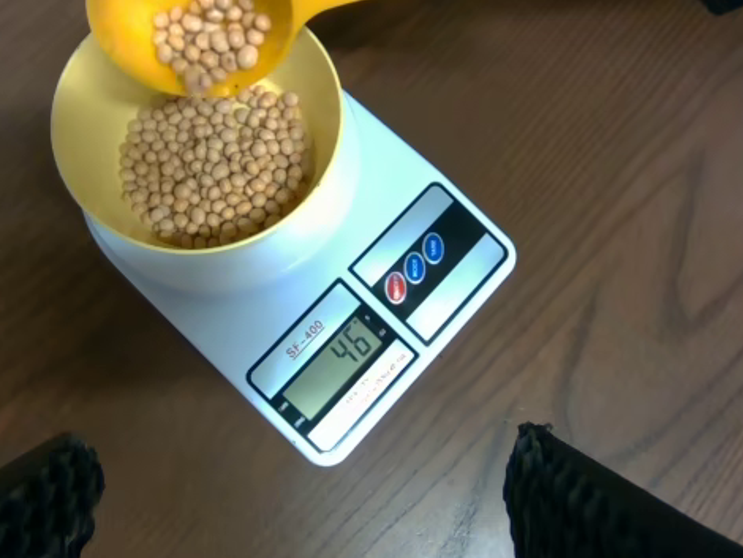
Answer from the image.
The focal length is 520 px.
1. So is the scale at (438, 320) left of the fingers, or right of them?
right
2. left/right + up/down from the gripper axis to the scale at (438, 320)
right: 6.7 centimetres, down: 5.9 centimetres
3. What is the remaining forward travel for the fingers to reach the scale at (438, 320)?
15.4 centimetres
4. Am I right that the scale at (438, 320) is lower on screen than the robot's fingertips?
no
